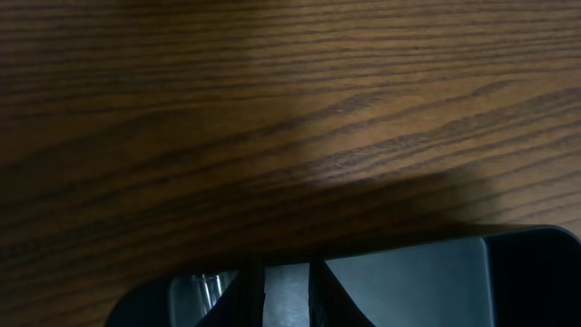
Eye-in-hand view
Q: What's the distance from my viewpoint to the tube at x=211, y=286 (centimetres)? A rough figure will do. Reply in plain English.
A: In this image, the depth of the tube at x=211, y=286 is roughly 14 centimetres.
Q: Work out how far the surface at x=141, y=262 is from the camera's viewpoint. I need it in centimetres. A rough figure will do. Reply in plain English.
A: Seen from the camera, the surface at x=141, y=262 lies at a depth of 14 centimetres.
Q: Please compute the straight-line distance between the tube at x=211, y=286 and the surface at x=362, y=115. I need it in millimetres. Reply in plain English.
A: Going straight from the tube at x=211, y=286 to the surface at x=362, y=115 covers 112 millimetres.
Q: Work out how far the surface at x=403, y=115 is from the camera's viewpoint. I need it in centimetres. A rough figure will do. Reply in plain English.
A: Seen from the camera, the surface at x=403, y=115 lies at a depth of 15 centimetres.
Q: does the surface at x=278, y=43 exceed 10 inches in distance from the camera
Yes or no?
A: No.
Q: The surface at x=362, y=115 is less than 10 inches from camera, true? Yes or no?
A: Yes.
